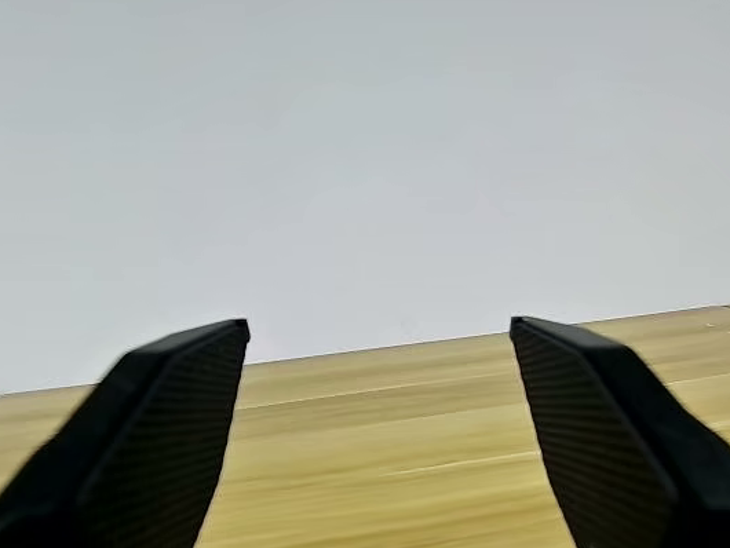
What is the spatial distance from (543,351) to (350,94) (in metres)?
0.66

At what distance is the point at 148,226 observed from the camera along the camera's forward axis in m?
0.65

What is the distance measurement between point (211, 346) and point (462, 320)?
0.71 m

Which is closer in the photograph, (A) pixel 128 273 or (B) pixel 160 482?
(B) pixel 160 482

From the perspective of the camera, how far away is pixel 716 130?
0.73 m

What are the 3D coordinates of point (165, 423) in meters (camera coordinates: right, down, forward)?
(-0.030, 0.023, 0.061)

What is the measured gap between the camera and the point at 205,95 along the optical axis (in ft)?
2.12

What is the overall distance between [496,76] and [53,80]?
26.33 inches

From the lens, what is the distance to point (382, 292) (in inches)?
27.78

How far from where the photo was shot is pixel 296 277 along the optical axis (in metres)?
0.69

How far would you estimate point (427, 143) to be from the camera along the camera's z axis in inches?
27.28

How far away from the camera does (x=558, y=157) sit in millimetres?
716

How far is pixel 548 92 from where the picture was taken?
706 mm

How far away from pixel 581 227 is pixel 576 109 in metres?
0.19

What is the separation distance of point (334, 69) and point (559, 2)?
362 mm

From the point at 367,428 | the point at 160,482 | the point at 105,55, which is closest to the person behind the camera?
the point at 160,482

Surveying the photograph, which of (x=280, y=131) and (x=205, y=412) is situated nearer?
(x=205, y=412)

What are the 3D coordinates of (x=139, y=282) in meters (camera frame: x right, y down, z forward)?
(-0.362, 0.014, 0.655)

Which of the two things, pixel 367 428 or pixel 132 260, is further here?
pixel 132 260

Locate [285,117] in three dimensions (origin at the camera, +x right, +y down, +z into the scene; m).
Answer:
(-0.123, -0.238, 0.660)

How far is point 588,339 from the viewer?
0.08 meters

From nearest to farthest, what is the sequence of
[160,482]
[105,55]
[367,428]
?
[160,482] < [367,428] < [105,55]

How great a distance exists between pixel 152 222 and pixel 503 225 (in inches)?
22.39
